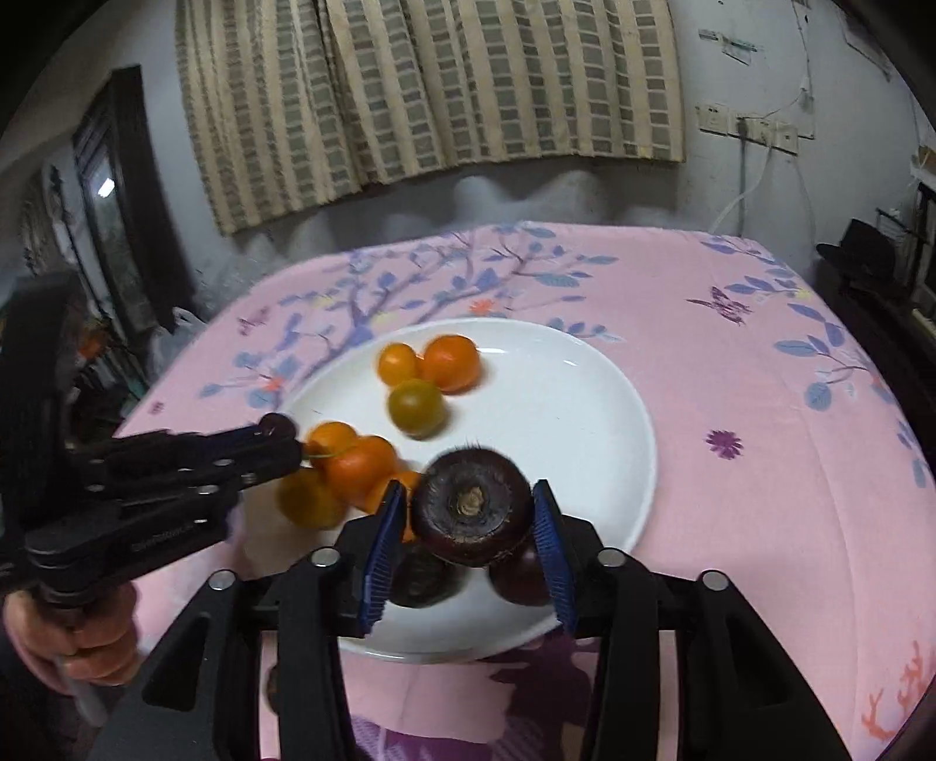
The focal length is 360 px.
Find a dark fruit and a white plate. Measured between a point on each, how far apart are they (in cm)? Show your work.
Dark fruit: pixel (472, 500), depth ≈ 10.5 cm
White plate: pixel (554, 405), depth ≈ 23.9 cm
Difference in the image plane ≈ 6.2 cm
Depth difference = 23.9 - 10.5 = 13.4 cm
Straight-line distance = √(difference in the image plane² + depth difference²) = √(6.2² + 13.4²) = 14.8 cm
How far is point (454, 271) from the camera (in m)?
0.424
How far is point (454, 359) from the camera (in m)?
0.255
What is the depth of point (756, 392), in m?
0.211
